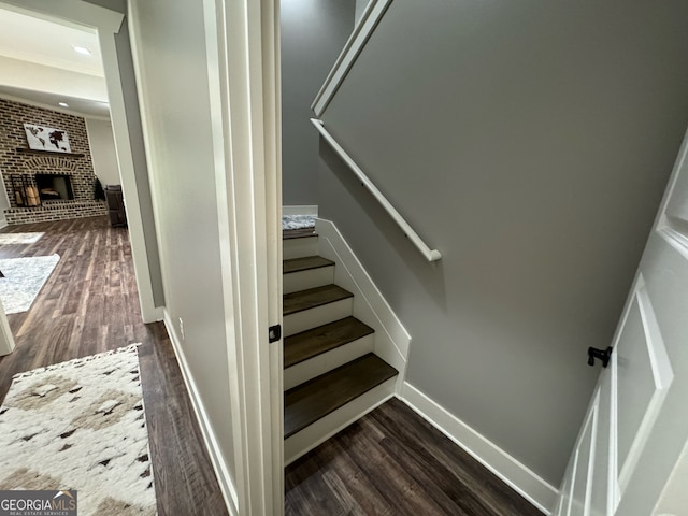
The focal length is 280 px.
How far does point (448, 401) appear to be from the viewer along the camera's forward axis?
4.92 feet

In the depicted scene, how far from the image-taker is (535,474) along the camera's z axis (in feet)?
3.98

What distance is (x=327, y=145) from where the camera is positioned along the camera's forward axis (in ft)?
6.66

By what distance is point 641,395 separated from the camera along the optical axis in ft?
1.51

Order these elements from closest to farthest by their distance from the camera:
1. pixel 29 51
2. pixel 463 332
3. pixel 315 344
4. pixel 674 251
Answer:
pixel 674 251, pixel 463 332, pixel 315 344, pixel 29 51

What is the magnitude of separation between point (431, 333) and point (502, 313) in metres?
0.41

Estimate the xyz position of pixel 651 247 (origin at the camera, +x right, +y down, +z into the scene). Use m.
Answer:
(0.81, -0.03, 0.74)

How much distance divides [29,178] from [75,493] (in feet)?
26.6

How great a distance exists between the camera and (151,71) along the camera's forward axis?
4.84ft

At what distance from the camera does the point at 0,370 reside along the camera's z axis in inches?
69.9

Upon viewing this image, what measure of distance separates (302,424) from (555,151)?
1565mm

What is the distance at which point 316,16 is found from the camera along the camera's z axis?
2.67 m

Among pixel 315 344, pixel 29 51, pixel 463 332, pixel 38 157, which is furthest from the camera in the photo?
pixel 38 157

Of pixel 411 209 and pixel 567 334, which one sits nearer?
pixel 567 334

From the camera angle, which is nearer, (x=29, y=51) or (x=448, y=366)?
(x=448, y=366)

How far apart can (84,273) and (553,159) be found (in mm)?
4603

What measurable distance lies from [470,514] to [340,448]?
1.99ft

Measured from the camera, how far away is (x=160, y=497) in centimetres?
115

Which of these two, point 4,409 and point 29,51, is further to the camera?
point 29,51

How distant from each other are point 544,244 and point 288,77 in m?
2.64

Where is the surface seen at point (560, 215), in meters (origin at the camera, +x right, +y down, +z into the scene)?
(0.80, -0.16, 1.03)

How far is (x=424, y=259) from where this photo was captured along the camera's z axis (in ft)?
4.95

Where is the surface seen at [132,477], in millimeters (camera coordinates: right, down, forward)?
(-910, 947, 1210)
